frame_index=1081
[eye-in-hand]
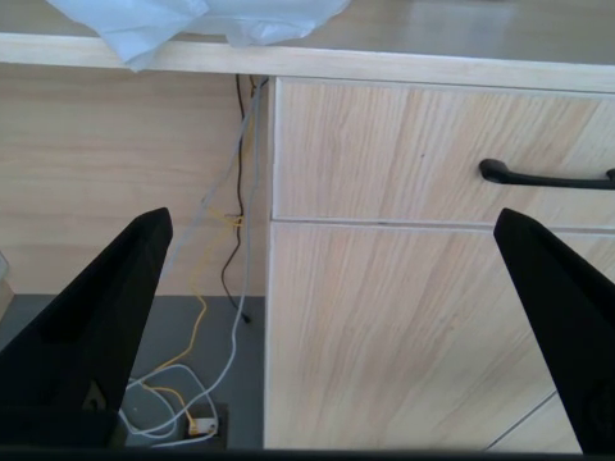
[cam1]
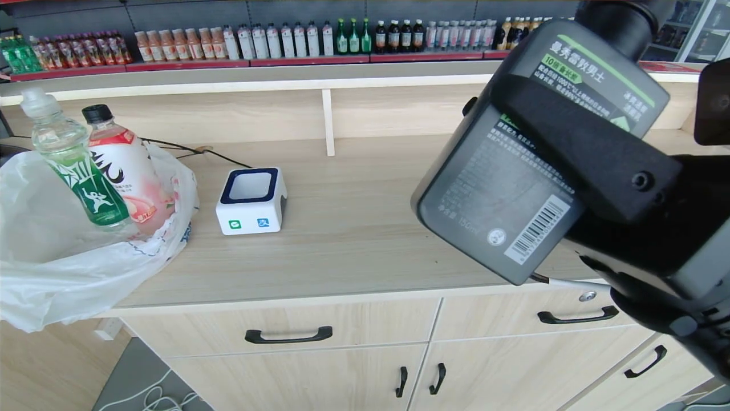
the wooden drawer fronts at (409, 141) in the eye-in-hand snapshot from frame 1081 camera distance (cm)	32
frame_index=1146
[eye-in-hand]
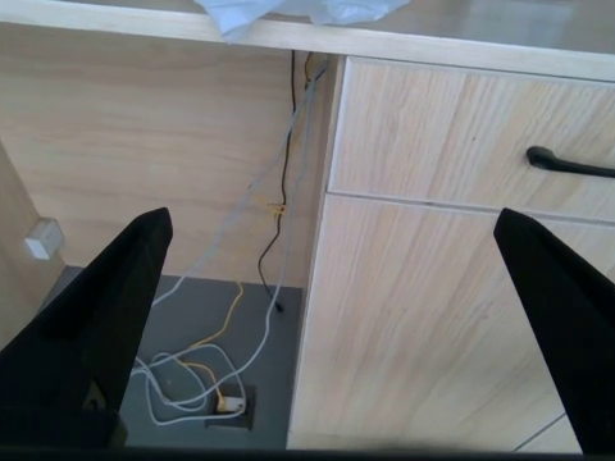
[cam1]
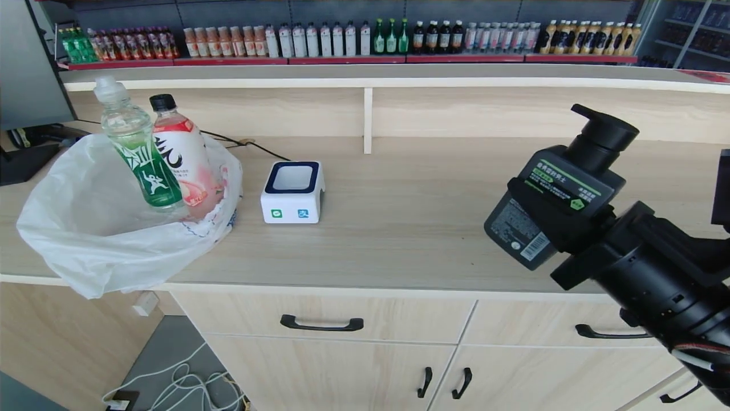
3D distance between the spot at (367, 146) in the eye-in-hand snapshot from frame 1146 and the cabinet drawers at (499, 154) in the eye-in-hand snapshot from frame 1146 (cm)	11
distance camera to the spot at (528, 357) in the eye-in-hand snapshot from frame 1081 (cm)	58
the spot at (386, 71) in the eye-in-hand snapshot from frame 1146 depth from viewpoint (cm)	32
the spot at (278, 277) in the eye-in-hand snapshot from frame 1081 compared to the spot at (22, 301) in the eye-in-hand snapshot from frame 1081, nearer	spot at (278, 277) in the eye-in-hand snapshot from frame 1081
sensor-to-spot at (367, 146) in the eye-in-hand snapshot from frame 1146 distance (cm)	37
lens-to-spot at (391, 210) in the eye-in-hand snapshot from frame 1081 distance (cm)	37
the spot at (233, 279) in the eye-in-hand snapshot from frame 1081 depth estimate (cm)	125
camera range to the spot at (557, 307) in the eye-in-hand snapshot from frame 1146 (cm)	10
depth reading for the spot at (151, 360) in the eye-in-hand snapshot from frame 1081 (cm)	117
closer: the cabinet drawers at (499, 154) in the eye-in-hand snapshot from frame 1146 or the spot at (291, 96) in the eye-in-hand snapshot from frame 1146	cabinet drawers at (499, 154) in the eye-in-hand snapshot from frame 1146
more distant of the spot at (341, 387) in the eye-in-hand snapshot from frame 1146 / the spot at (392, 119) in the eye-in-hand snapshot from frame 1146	spot at (341, 387) in the eye-in-hand snapshot from frame 1146
